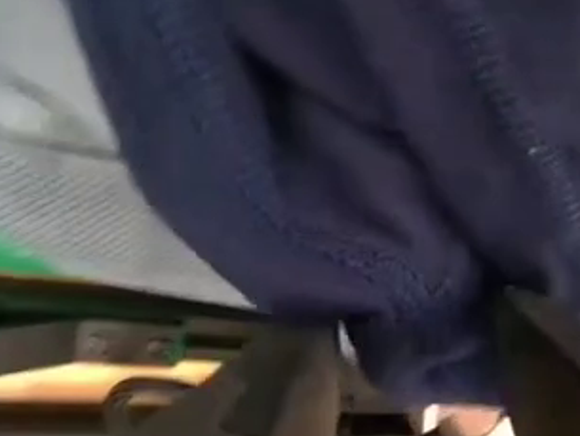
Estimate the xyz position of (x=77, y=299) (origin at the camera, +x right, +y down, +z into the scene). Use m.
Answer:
(-0.074, 0.029, 0.227)

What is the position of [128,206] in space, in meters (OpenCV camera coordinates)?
(-0.039, -0.003, 0.157)

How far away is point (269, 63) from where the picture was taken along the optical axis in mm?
100

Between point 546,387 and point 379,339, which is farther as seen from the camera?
point 379,339

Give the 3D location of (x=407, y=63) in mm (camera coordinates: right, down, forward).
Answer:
(19, -24, 96)

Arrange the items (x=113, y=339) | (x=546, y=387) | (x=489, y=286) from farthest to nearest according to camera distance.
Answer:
1. (x=113, y=339)
2. (x=489, y=286)
3. (x=546, y=387)

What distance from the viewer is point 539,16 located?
0.331ft

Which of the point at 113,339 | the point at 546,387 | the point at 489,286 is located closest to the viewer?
the point at 546,387

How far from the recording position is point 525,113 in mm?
98

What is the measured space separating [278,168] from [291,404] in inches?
1.72

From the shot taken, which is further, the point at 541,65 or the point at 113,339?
the point at 113,339

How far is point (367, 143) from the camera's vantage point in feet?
0.33

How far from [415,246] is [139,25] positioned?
0.06 meters

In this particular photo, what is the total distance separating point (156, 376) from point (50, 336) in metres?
0.04

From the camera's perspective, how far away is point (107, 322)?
0.22 meters

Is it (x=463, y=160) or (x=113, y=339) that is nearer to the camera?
(x=463, y=160)

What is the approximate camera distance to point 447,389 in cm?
11.1

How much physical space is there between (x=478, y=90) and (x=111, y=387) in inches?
7.69

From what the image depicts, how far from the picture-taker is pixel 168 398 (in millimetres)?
243

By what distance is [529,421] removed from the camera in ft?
0.29

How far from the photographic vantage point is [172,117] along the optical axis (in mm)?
96

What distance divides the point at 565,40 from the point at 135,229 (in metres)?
0.11

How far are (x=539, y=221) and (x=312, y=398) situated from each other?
0.171ft
